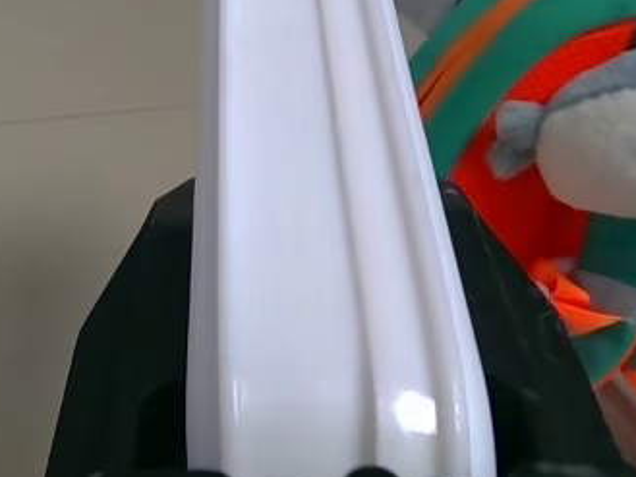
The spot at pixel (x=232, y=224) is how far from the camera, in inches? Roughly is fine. 3 in or so.
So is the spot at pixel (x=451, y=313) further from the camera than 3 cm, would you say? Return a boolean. True
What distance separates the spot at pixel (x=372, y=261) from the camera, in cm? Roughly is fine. I'd estimate 8 cm.
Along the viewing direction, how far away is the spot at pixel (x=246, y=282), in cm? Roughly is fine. I'd say 8 cm.
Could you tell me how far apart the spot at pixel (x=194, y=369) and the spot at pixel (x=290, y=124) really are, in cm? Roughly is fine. Close to 3 cm.
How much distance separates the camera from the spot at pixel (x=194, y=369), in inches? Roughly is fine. The depth is 3 in.
